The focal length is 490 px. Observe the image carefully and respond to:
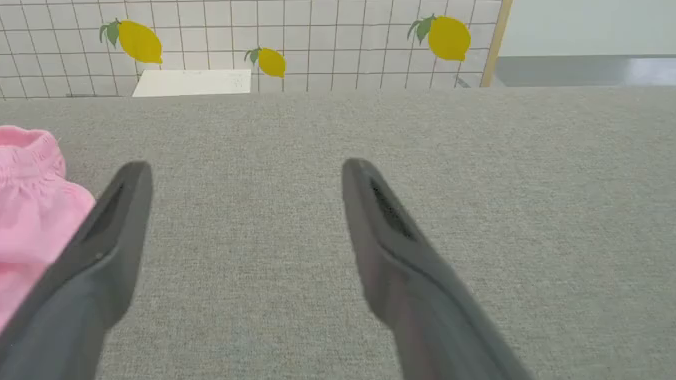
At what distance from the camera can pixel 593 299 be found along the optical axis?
0.28 meters

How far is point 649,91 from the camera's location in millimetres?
491

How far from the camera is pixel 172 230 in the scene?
0.29 metres

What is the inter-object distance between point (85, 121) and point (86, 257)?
355 mm

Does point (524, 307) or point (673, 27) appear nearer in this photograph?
point (524, 307)

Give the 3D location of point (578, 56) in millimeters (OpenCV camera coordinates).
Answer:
(544, -313, 1232)

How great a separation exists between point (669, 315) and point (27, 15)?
3.174ft

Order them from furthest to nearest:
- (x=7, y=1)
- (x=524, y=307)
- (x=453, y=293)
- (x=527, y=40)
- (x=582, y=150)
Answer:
(x=527, y=40), (x=7, y=1), (x=582, y=150), (x=524, y=307), (x=453, y=293)

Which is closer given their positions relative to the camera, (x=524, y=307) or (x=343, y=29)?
(x=524, y=307)

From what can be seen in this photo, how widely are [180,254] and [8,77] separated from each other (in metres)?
0.86

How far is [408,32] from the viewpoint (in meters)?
0.93

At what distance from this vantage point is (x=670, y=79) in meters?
1.30

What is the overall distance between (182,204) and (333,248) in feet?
0.33

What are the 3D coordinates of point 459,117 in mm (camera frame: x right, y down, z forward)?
(95, -60, 420)

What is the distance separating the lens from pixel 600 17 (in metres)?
1.17

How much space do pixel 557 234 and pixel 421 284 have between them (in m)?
0.26

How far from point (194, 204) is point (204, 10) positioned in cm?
64.5

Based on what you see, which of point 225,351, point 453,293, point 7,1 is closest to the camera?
point 453,293

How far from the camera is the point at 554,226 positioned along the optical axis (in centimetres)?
32.2

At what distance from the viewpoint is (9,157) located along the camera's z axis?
7.73 inches

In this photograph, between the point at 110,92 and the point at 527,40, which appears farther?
the point at 527,40

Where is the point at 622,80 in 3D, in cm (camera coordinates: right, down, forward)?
(66.1, -26.5, 128.7)

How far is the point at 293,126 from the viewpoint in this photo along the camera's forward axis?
0.39 m
